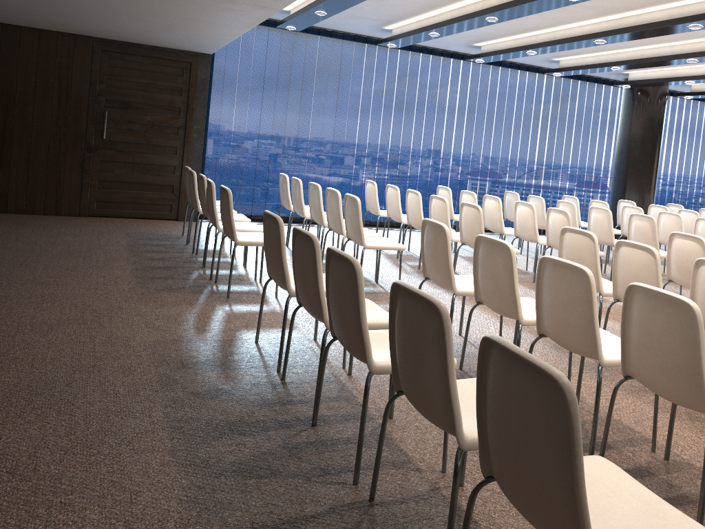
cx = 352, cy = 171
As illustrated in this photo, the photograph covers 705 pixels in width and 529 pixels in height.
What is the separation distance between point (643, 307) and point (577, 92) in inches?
390

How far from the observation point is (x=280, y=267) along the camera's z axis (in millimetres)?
3567

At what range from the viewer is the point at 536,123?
11.3 metres

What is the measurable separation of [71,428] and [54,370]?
68 centimetres

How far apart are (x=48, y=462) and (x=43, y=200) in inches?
255

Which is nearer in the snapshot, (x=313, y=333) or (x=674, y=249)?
(x=313, y=333)

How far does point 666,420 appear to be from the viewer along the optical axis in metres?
3.37

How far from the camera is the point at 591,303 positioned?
284cm

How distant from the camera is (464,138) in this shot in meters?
10.7

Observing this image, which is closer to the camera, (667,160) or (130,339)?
(130,339)

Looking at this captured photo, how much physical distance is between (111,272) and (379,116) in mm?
5666

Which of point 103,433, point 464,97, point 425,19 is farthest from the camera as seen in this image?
point 464,97

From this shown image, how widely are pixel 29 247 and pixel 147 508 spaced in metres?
4.71

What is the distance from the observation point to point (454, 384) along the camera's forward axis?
1869 millimetres

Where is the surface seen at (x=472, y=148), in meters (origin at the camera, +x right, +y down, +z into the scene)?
(2.16, -0.41, 10.83)

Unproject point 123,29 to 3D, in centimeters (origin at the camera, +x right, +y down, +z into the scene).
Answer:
(-275, -171, 725)

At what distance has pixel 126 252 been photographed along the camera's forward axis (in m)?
6.31

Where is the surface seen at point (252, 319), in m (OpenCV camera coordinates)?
(-0.74, 1.09, 4.45)

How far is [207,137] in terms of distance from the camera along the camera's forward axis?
9.05m

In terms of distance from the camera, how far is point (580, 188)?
11.8 meters

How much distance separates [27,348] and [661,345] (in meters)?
3.30

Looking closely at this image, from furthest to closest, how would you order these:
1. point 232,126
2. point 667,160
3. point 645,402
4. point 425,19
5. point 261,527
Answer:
point 667,160
point 232,126
point 425,19
point 645,402
point 261,527

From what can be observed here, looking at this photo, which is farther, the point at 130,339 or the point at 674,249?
the point at 674,249
